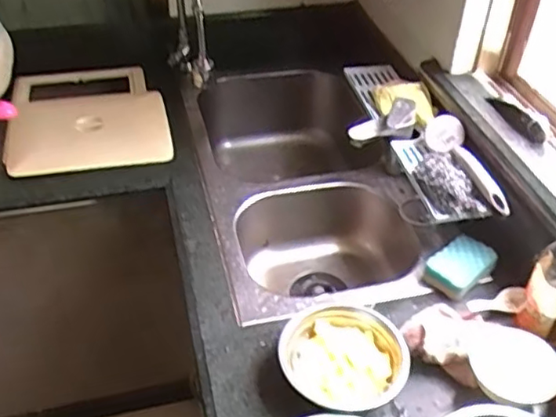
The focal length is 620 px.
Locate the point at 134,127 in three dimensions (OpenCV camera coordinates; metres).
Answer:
(-0.305, -0.173, 1.330)

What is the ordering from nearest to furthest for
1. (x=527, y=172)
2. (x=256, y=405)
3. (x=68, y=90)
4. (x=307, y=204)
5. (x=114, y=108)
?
(x=256, y=405) < (x=527, y=172) < (x=307, y=204) < (x=114, y=108) < (x=68, y=90)

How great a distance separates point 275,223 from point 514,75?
1.818 ft

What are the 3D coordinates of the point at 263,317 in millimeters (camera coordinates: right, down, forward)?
(-22, 164, 944)

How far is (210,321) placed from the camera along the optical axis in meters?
0.93

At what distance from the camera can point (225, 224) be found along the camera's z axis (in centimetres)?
108.1

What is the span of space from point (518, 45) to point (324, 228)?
519 millimetres

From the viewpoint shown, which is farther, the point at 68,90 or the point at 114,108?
the point at 68,90

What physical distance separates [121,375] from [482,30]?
117.9cm

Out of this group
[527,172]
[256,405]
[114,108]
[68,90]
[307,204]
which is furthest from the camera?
[68,90]

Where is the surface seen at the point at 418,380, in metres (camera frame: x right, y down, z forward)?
(0.193, 0.236, 0.856)

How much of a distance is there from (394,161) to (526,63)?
1.083 ft

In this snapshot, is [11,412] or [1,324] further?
[11,412]

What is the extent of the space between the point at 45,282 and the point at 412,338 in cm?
76.1

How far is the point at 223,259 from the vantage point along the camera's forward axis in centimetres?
103.6

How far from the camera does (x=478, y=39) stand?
121.4cm

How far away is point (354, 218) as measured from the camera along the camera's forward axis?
120.6cm

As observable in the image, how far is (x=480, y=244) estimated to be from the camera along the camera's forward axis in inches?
40.66

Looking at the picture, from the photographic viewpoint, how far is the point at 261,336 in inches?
36.54

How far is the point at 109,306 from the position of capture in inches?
54.40

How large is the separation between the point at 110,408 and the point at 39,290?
59.9 centimetres

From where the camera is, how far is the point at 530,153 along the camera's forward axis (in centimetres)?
103.0

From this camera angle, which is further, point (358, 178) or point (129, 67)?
point (129, 67)
